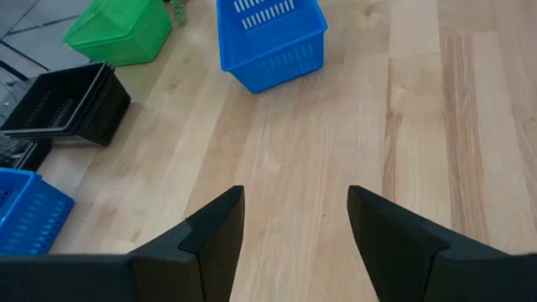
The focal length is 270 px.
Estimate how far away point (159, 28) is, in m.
0.45
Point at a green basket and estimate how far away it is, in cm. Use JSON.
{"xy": [118, 32], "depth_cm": 39.8}
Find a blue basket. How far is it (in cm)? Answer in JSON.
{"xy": [271, 29], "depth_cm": 37.8}
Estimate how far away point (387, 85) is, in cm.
27.0
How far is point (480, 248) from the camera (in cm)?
5.8
